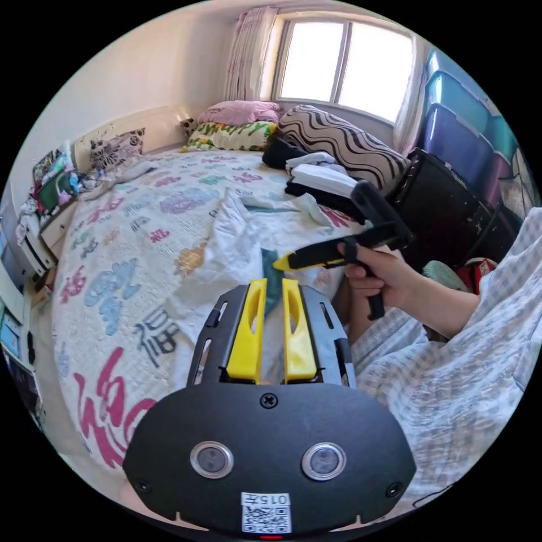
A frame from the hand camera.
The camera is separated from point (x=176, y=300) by 23.7 cm.
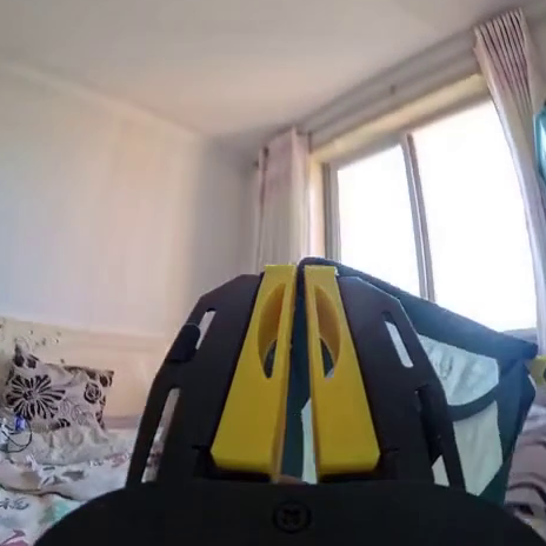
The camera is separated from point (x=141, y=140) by 273.7 cm.
